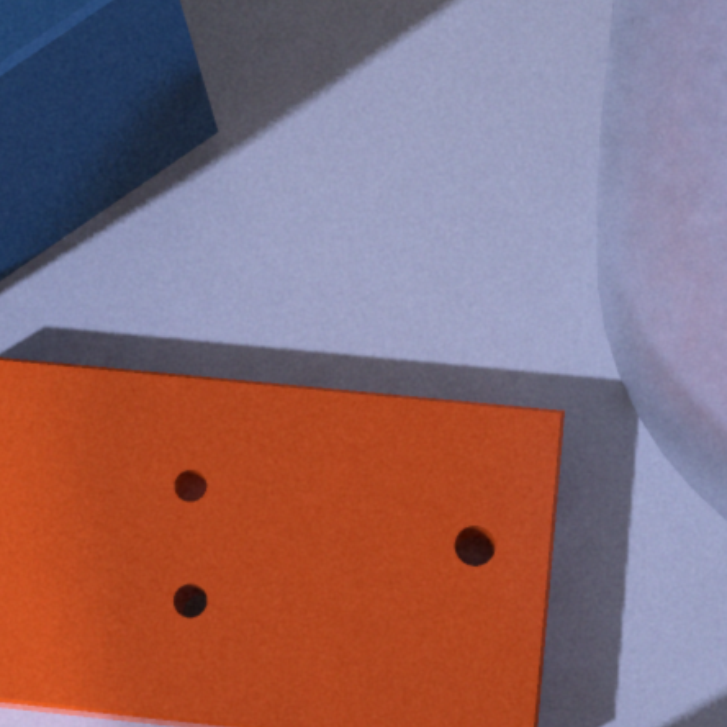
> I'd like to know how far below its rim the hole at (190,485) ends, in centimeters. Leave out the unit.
0.4
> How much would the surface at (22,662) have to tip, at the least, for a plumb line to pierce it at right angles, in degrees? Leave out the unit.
0
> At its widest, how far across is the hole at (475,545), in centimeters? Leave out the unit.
0.5
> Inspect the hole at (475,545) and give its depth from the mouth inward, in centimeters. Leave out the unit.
0.9
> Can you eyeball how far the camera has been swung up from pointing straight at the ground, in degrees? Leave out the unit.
13
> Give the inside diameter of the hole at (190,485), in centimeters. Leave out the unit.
0.4
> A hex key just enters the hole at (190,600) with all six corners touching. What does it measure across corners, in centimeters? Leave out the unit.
0.4
